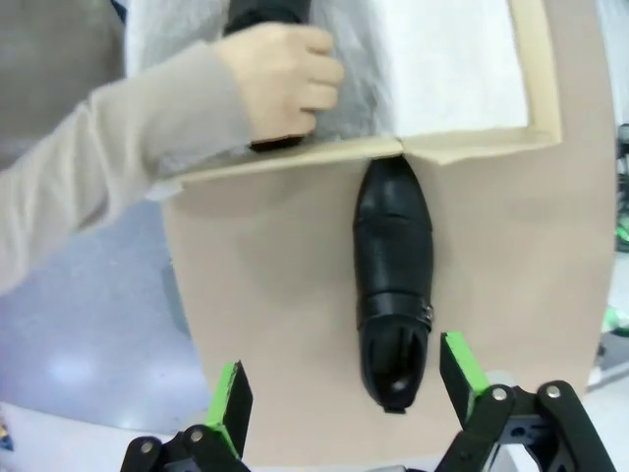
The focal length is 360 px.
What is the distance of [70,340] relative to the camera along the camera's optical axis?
1.60 m

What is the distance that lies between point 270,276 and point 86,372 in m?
1.90

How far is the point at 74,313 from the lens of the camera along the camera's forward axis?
153.9 cm

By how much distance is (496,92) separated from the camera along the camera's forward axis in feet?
0.99

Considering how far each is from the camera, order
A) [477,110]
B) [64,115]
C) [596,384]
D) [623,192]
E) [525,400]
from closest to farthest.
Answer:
[525,400] < [477,110] < [64,115] < [623,192] < [596,384]

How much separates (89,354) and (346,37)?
2.00 metres

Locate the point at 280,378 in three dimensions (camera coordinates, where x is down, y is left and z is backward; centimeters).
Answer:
(18.2, 5.0, -45.5)

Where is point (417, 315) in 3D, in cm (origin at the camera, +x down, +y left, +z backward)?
(7.0, -9.6, -33.0)

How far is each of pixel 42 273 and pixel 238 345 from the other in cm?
170.9

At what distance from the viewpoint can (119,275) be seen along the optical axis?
1.45m

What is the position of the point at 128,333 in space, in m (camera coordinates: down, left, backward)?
(0.448, 0.925, -1.539)

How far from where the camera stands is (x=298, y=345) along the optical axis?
440mm

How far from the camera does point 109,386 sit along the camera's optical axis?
166.6 cm

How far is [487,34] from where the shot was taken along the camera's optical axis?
0.30 meters

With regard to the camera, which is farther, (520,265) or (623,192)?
(623,192)

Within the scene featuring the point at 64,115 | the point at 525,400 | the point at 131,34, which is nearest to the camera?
the point at 525,400

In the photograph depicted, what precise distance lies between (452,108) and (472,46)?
0.268 feet

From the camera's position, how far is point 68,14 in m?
0.30

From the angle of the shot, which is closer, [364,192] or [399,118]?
[399,118]

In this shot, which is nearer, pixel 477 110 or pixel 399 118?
pixel 399 118

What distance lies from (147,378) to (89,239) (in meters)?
0.76

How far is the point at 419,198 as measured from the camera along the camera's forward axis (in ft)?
1.16

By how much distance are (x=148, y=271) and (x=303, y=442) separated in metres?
1.19
